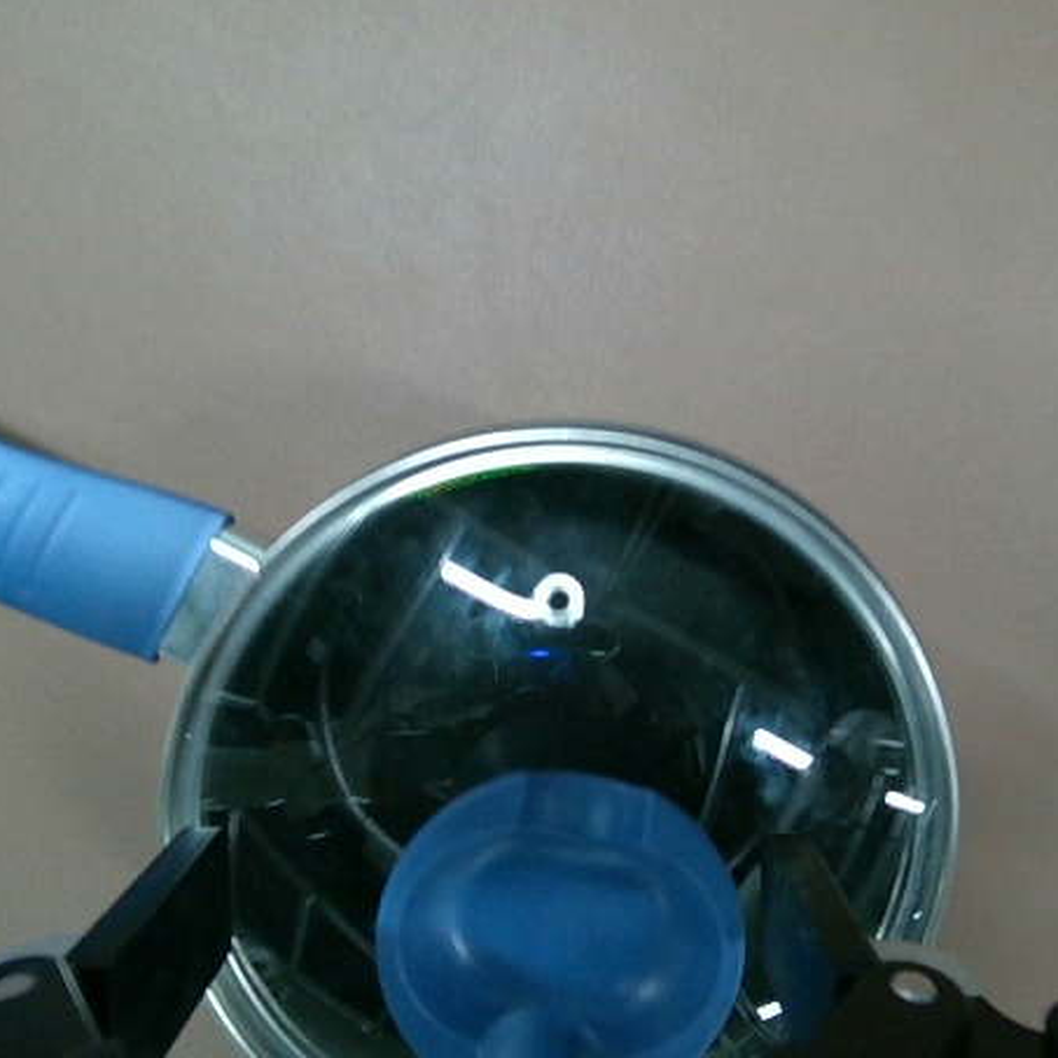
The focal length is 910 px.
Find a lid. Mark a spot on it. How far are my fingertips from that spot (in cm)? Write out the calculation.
Where the fingertips would meet: at (499, 849), depth ≈ 16.4 cm
Lid: at (592, 601), depth ≈ 18.9 cm
Forward = object depth − fingertip depth = 18.9 − 16.4 = 2.5 cm
Right of the fingertips ≈ 1.8 cm
Down from the fingertips ≈ -4.3 cm
Straight-line distance = √(forward² + right² + down²) = √(2.5² + 1.8² + (-4.3)²) = 5.3 cm
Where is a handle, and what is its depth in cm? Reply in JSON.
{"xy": [94, 554], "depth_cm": 19.1}
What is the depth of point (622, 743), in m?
0.19
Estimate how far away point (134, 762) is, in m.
0.28
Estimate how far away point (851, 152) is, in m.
0.26
